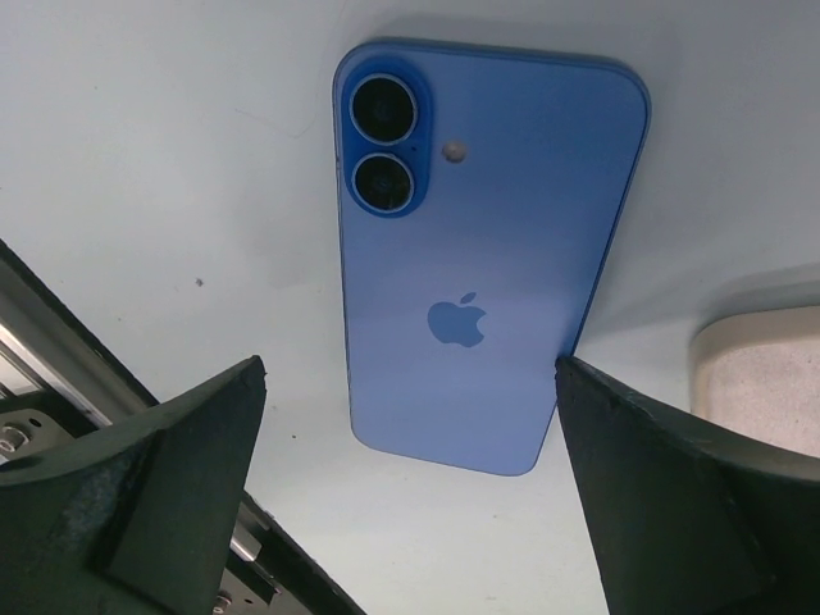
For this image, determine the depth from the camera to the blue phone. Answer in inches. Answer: around 4.6 in
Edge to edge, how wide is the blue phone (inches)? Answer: around 2.8 in
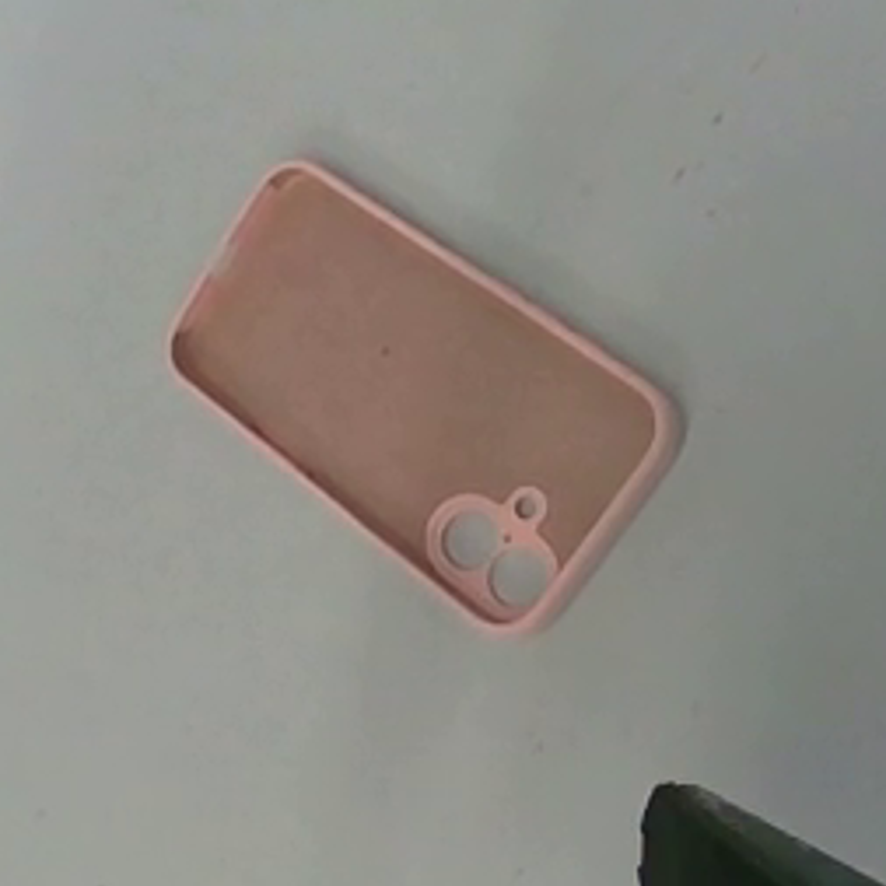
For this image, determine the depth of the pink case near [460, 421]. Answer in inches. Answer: around 14.5 in
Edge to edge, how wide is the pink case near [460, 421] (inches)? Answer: around 2.9 in
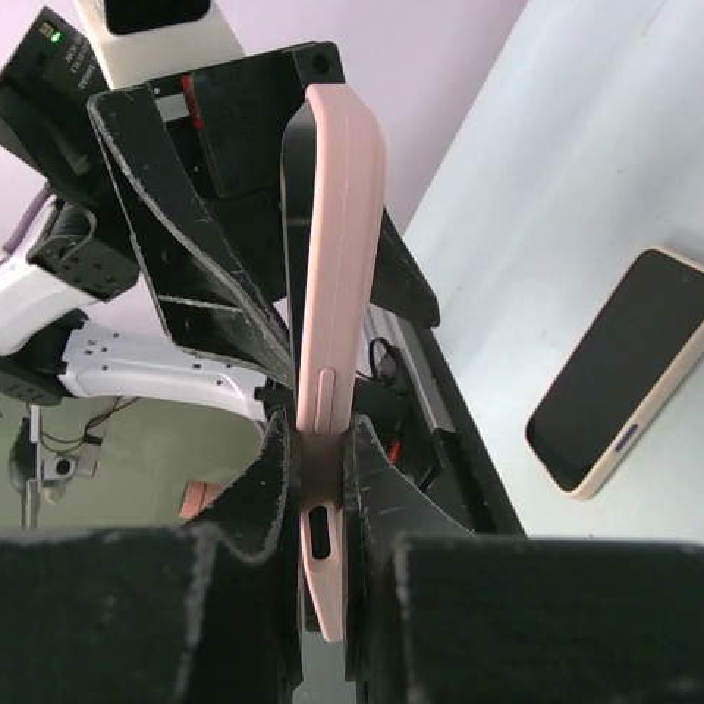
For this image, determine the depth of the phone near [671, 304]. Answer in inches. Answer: around 12.3 in
